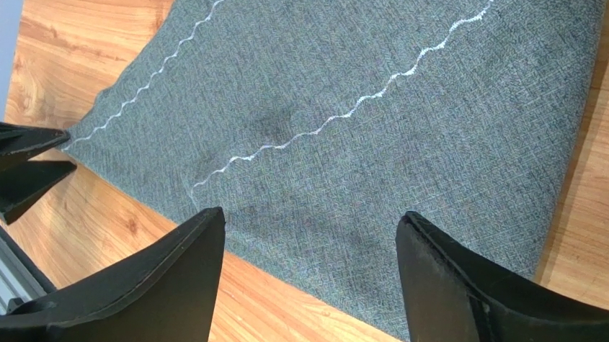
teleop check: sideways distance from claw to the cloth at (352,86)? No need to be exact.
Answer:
Right: 1 inch.
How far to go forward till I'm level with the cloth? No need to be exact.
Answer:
5 inches.
